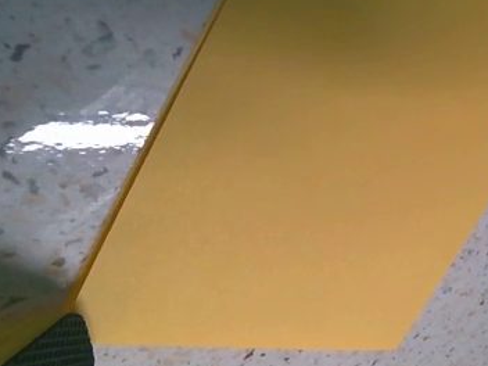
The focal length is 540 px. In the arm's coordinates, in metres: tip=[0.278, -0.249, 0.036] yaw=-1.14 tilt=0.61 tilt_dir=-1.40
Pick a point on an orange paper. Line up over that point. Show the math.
Orange paper: at (366, 103)
Where the gripper would land: (259, 247)
Offset right in the picture ≈ 0.026 m
Offset up in the picture ≈ 0.025 m
Picture right, in the arm's axes = (cos(yaw), sin(yaw)) = (cos(-1.14), sin(-1.14)) = (0.418, -0.909)
Picture up, in the arm's axes = (-sin(yaw), cos(yaw)) = (0.909, 0.418)
Move = offset right · picture right + offset up · picture up = 0.026 · (0.418, -0.909) + 0.025 · (0.909, 0.418) = (0.034, -0.013) m
New position = tip + move = (0.278, -0.249) + (0.034, -0.013) = (0.312, -0.262) m
Length of the move = √(0.034² + (-0.013)²) = 0.036 m
Lined up before moving (within 0.02 m)? 0.036 ≥ 0.02, so no
